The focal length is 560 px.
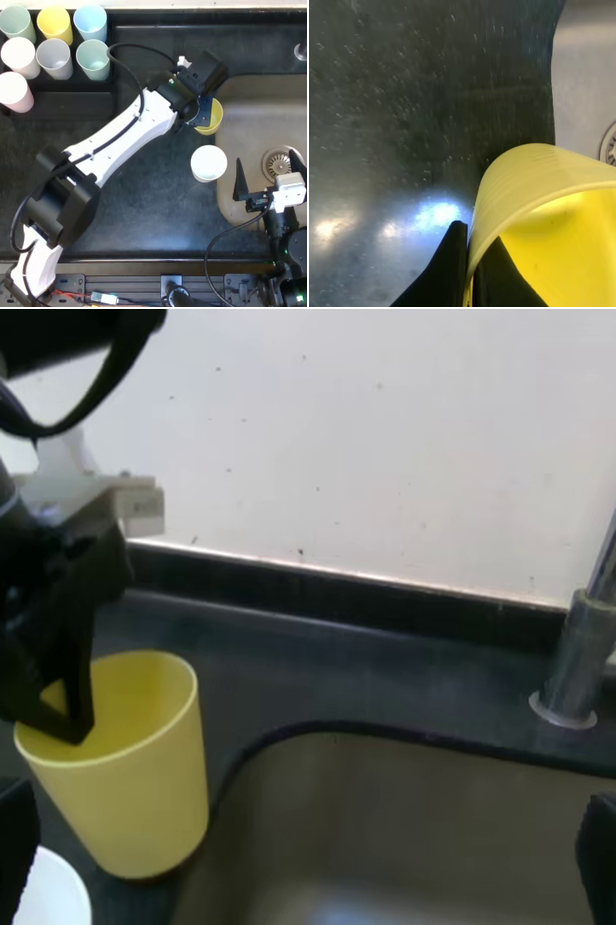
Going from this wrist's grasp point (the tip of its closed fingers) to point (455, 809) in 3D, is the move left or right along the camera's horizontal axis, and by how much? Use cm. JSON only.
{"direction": "right", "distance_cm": 8.8}

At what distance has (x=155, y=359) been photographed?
46.4 centimetres

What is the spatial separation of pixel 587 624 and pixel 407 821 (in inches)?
7.04

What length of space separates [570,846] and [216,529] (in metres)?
0.38

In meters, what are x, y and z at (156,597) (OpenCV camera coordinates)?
(-0.142, -0.018, 0.527)

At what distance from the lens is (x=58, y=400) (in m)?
0.49

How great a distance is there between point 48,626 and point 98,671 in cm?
6.0

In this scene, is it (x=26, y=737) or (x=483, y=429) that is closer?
(x=26, y=737)

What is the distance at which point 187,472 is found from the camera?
500 millimetres

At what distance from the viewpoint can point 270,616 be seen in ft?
1.70

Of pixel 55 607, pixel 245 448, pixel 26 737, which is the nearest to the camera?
pixel 55 607

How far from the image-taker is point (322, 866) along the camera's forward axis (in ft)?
0.96

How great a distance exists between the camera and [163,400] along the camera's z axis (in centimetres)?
47.7

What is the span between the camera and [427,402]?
1.464 feet

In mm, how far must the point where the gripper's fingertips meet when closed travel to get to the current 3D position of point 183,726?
135

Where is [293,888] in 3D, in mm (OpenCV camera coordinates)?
(-7, 135, 277)

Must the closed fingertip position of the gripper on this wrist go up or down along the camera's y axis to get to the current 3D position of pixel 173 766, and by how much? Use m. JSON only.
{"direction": "down", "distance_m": 0.028}

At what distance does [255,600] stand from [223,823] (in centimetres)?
25.1

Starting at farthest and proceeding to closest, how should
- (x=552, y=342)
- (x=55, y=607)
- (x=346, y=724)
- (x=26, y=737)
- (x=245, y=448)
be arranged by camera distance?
1. (x=245, y=448)
2. (x=552, y=342)
3. (x=346, y=724)
4. (x=26, y=737)
5. (x=55, y=607)

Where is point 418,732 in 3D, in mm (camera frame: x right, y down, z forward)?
(75, 79, 382)

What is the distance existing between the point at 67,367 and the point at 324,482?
23.9cm

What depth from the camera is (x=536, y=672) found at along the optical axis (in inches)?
18.49

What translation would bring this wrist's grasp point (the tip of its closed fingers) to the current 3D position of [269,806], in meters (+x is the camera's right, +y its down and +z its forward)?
(-0.023, 0.077, 0.221)

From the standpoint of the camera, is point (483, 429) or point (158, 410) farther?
point (158, 410)

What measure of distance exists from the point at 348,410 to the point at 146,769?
1.138 feet

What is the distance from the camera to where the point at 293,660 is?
449mm
